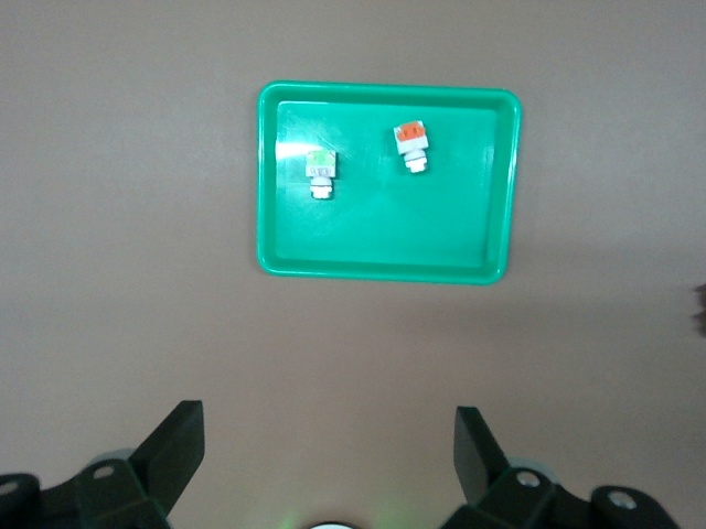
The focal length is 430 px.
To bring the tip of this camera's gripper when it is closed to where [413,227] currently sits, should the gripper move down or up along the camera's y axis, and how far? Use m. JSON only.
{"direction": "up", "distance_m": 0.120}

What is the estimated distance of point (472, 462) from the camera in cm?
12.5

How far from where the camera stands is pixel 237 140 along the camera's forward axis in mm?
575

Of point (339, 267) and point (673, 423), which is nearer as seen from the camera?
point (339, 267)

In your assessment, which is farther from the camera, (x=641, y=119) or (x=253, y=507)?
(x=253, y=507)

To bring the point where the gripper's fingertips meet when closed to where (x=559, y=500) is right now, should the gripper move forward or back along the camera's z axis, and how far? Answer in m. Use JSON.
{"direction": "back", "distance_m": 0.062}

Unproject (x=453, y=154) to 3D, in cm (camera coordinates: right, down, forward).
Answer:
(13.1, -15.4, 57.4)

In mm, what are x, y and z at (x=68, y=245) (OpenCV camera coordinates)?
(-409, -34, 603)

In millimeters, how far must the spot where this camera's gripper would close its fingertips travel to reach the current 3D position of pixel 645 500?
102

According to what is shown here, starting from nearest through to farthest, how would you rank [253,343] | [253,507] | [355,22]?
[355,22]
[253,343]
[253,507]

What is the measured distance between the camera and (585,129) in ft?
1.857

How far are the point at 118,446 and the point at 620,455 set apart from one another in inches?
30.57

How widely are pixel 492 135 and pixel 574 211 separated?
0.155 metres

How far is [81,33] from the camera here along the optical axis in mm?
552

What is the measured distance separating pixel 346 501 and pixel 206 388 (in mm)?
284

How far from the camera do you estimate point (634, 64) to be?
1.805 feet

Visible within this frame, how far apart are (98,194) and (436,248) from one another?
0.475 metres

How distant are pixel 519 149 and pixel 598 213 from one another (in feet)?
0.470

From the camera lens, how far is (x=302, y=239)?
599mm

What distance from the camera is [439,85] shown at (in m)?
0.559

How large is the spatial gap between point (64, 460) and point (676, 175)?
0.994m

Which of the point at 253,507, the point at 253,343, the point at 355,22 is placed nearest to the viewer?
the point at 355,22

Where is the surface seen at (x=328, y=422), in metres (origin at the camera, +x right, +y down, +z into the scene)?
(-0.043, 0.233, 0.647)

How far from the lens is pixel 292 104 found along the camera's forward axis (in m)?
0.565

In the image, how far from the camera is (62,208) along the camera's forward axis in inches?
23.35

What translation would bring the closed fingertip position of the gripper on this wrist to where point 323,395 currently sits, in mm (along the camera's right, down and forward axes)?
(-39, 126, 475)
